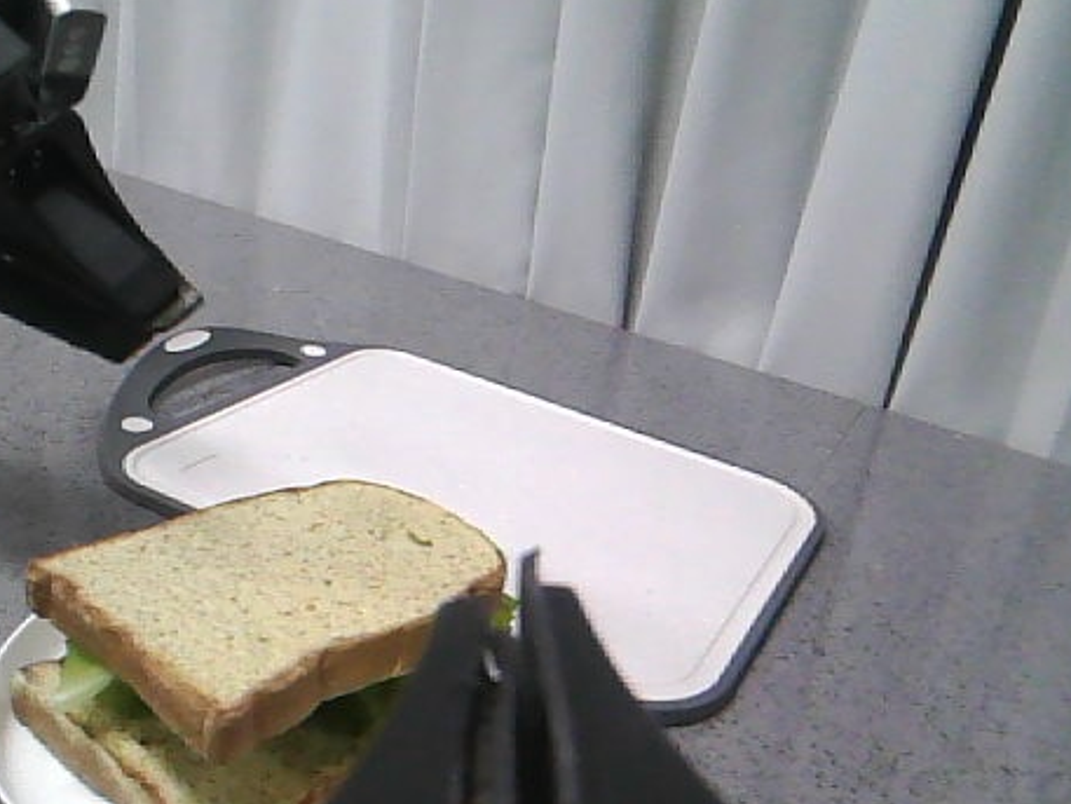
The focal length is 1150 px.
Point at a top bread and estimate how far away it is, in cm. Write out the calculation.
Pixel: (265, 605)
Opposite edges: (107, 666), (498, 548)
Size in pixels = √((498 - 107)² + (666 - 548)²) = 408 px
Real size ≈ 13.9 cm
Depth = focal length × real size / size in pixels = 1150 × 13.9 / 408 = 39.2 cm
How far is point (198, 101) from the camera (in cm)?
99.9
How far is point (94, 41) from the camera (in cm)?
42.1
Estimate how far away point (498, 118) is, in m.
0.865
